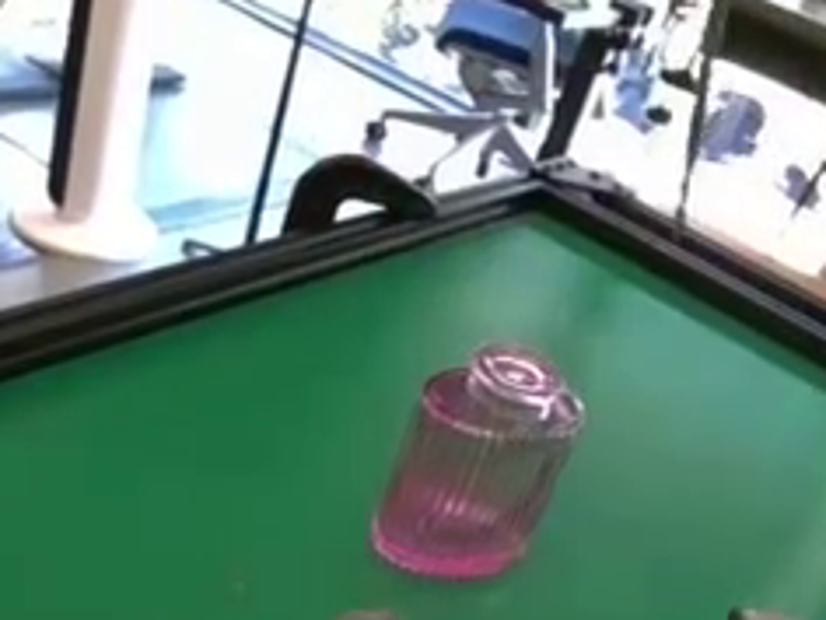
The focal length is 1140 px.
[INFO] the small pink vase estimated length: 90 mm
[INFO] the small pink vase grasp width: 57 mm
